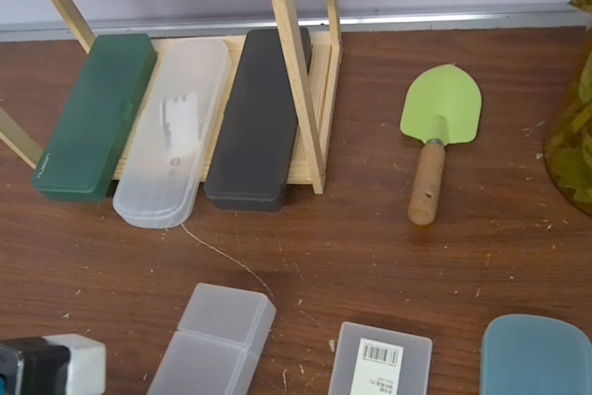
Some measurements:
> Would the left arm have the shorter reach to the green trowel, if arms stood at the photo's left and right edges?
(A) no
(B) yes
(A) no
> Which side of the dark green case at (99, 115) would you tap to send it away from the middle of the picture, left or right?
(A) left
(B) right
(B) right
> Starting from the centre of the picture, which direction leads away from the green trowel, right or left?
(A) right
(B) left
(B) left
